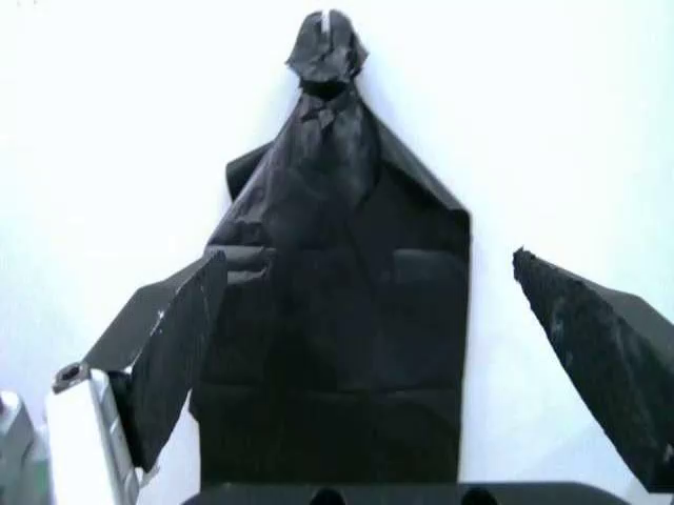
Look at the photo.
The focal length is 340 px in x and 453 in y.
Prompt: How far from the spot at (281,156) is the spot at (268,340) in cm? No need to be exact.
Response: 15

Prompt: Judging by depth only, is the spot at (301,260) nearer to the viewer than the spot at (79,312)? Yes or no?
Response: Yes.

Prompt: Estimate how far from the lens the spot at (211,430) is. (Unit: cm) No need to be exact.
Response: 40

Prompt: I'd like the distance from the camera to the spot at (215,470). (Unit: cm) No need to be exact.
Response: 40

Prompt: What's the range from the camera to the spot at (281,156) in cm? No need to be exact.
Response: 36

